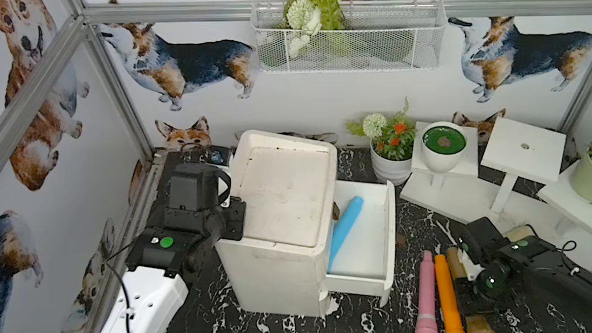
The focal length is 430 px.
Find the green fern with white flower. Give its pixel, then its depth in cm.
(304, 20), 83.5 cm
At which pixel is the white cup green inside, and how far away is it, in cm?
(443, 144), 92.5 cm
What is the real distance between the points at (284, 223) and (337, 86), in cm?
48.1
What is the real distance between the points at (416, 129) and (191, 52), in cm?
57.6
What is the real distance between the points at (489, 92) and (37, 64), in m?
1.018
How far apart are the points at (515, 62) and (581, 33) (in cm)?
15.4
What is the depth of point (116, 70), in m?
1.055
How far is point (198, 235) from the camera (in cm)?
56.7
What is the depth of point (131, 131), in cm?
116.8
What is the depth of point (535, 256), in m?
0.617
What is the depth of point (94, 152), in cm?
85.3
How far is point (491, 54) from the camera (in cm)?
106.5
